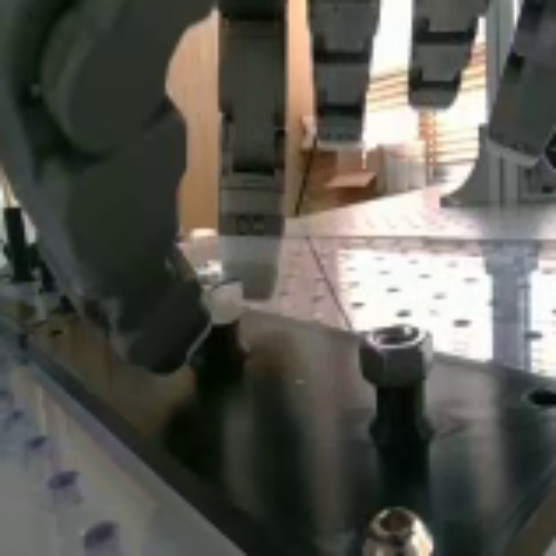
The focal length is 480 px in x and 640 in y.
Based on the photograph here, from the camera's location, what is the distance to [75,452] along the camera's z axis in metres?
0.122

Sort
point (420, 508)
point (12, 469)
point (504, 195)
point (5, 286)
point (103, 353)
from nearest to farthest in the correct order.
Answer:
point (420, 508), point (12, 469), point (103, 353), point (5, 286), point (504, 195)

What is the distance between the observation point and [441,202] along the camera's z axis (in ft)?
1.704

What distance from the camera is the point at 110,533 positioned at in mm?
91

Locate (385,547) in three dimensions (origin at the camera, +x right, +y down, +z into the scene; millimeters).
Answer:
(14, 27, 62)

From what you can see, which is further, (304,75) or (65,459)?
(304,75)

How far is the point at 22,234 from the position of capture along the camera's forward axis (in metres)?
0.355

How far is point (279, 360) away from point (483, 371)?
54 mm

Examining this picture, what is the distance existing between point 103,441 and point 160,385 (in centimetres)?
1.7

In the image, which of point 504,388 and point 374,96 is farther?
point 374,96

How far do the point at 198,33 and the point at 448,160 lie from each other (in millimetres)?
1665

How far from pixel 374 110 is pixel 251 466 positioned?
138.55 inches

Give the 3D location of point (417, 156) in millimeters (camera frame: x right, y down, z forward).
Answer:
(898, -591, 3055)

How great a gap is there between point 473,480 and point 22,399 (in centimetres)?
14.1

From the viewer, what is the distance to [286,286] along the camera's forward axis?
0.836 feet

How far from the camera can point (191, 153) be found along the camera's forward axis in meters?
3.030

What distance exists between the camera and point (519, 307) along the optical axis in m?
0.169

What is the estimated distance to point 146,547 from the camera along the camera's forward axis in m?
0.085

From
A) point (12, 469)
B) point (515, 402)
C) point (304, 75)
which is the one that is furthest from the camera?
point (304, 75)

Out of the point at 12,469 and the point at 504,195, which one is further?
the point at 504,195

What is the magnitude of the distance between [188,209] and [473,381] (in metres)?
2.988

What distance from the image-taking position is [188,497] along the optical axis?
94 mm

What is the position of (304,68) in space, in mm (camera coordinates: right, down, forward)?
(203, -1192, 3635)
